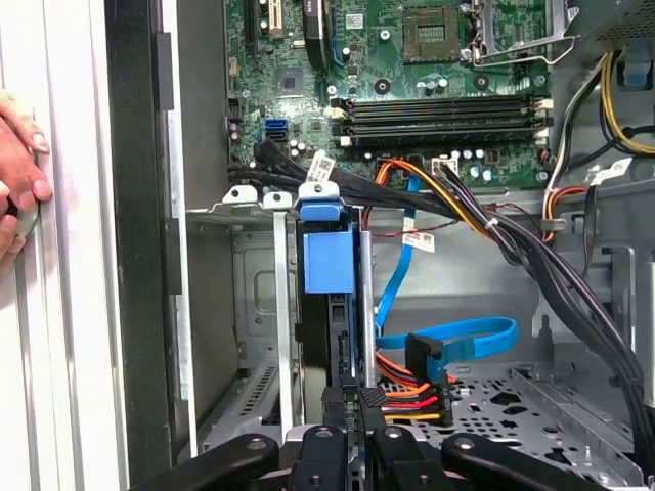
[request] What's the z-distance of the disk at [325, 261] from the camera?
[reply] 6.9 inches.
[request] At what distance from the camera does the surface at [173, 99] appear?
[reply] 6.6 inches.
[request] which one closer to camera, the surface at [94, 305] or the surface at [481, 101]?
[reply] The surface at [481, 101].
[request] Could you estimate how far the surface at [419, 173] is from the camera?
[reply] 10.6 inches.
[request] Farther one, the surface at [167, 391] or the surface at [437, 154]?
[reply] The surface at [437, 154].
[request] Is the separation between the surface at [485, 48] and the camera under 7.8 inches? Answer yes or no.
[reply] No.
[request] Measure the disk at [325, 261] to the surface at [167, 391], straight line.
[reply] 3.3 inches.
